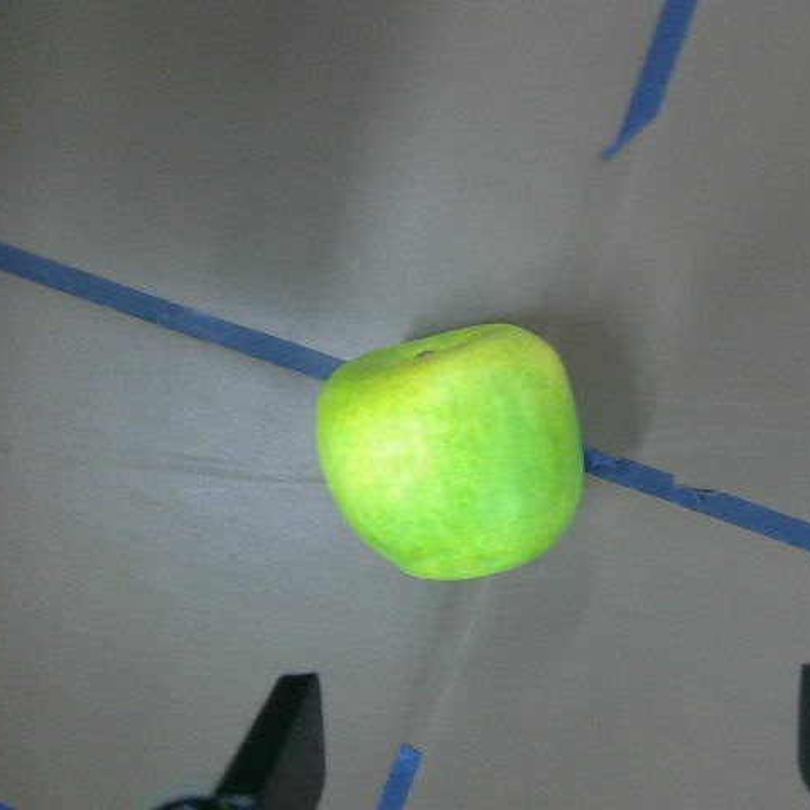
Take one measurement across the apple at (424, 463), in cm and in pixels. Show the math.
Real size ≈ 7.5 cm
Endpoints: (330, 487), (577, 426)
Apparent size = √((577 − 330)² + (487 − 426)²) = 254 px
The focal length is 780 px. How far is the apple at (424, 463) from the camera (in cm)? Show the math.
Depth = focal length × real size ÷ apparent size = 780 × 7.5 ÷ 254 = 23.0 cm
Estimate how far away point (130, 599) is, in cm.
30.9
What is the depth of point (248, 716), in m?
0.314
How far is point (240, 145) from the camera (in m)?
0.267
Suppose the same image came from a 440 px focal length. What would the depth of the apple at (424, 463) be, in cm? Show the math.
Depth = focal length × real size ÷ apparent size = 440 × 7.5 ÷ 254 = 13.0 cm
